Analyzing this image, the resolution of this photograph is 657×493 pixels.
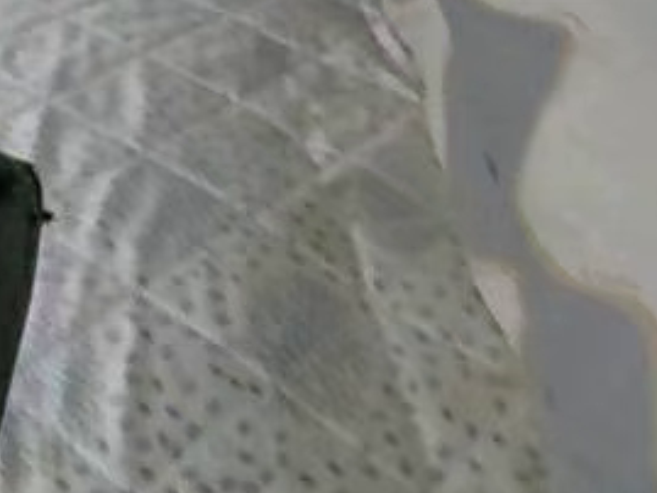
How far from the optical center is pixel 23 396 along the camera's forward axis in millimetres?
529

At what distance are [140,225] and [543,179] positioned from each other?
0.849 ft

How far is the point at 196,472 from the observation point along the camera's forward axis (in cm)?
50.5

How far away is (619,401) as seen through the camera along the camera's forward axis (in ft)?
1.468

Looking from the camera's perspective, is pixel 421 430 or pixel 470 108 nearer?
pixel 421 430

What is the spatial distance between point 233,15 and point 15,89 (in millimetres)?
206

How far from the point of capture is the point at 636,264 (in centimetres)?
46.7

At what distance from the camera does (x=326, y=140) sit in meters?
0.725

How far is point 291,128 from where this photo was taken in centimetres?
73.4

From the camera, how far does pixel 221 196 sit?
666mm

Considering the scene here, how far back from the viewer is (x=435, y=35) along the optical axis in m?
0.695

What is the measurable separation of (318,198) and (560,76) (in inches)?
7.63

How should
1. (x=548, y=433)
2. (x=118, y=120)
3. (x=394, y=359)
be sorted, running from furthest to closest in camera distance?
(x=118, y=120) > (x=394, y=359) > (x=548, y=433)

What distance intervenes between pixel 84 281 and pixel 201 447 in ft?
0.456

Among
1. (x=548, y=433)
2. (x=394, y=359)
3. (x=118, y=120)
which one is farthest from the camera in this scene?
(x=118, y=120)

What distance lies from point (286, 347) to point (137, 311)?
89mm

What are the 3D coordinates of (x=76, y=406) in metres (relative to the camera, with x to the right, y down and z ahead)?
(-0.132, 0.082, 0.529)

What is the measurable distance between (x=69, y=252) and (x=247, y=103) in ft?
0.667

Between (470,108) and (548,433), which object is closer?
(548,433)

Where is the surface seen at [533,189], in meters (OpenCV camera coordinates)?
(0.108, -0.031, 0.533)

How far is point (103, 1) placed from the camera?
85.2 cm

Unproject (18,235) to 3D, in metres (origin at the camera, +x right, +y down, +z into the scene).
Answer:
(-0.029, -0.001, 0.094)

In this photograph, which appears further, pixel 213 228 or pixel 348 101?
pixel 348 101
